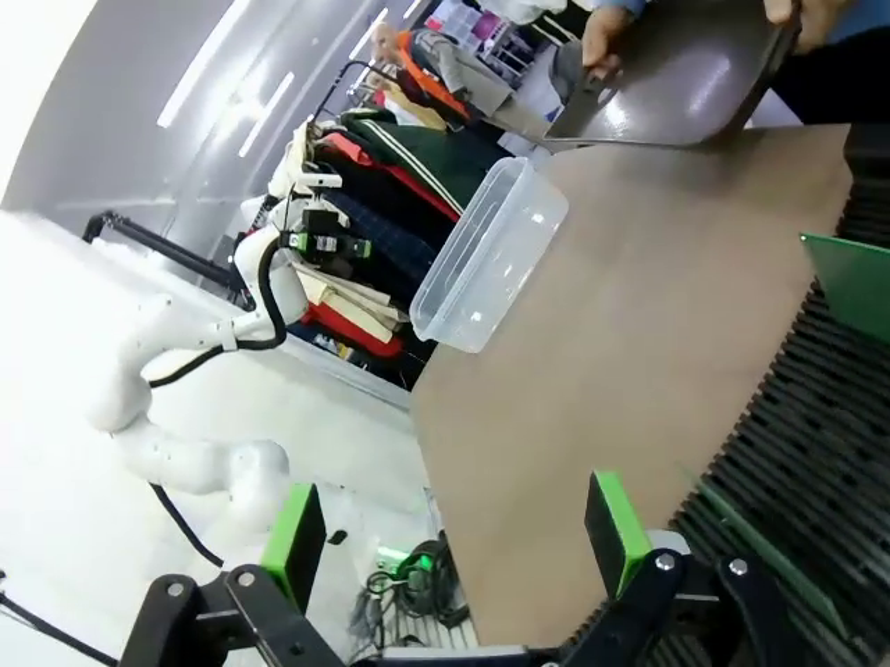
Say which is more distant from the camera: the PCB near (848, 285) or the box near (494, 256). box
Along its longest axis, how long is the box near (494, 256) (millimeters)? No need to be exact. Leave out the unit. 297
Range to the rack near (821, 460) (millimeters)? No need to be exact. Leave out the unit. 224
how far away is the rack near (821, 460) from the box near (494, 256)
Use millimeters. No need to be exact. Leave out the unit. 564
